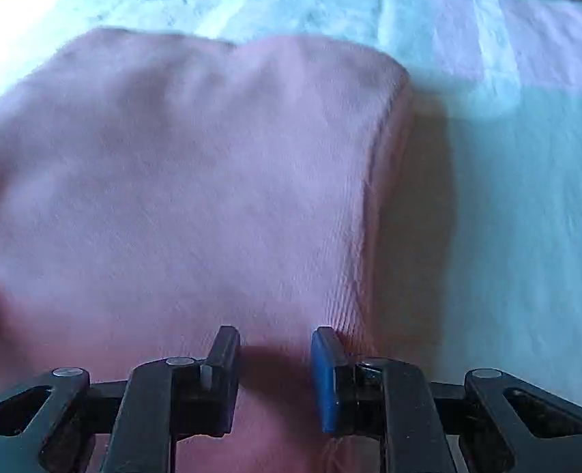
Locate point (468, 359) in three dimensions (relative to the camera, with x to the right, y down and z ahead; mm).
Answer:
(65, 45, 174)

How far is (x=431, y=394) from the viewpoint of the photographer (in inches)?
3.26

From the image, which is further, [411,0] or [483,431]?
[411,0]

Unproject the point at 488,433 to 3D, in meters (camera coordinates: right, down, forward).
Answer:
(0.032, 0.032, 0.073)

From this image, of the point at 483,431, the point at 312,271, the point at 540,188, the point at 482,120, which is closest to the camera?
the point at 483,431

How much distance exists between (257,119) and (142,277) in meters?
0.085

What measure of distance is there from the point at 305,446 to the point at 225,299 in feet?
0.169

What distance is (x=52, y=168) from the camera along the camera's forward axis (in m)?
0.217

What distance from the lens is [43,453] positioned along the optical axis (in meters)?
0.061

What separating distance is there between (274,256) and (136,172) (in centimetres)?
7.1

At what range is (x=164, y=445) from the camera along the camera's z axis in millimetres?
67

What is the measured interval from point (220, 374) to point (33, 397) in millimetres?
37

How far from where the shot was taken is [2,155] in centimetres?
21.9

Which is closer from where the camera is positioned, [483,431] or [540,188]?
[483,431]

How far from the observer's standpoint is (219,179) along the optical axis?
18.9 cm

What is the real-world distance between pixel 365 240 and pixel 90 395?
0.102 meters

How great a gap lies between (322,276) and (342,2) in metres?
0.325

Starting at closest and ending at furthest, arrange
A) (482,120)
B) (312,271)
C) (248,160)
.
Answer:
1. (312,271)
2. (248,160)
3. (482,120)

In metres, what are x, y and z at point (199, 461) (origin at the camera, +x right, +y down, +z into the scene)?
(-0.025, 0.062, 0.129)

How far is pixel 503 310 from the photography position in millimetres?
186

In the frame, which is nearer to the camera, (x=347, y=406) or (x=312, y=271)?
(x=347, y=406)

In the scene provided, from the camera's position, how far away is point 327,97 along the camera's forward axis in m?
0.210

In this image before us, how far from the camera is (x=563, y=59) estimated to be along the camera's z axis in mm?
315
